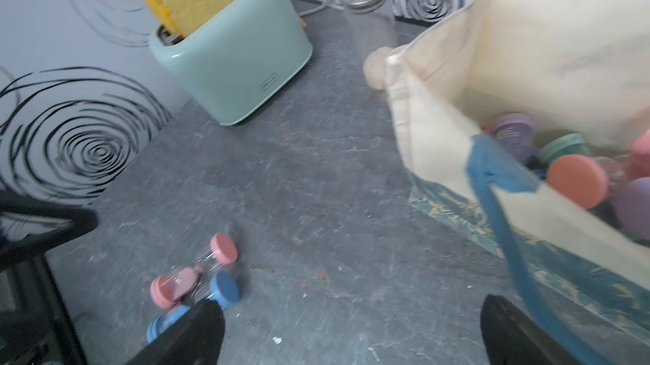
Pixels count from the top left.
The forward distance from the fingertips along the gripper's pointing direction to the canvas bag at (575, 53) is seventeen centimetres.
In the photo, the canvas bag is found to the right of the gripper.
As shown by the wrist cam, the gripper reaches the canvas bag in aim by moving up.
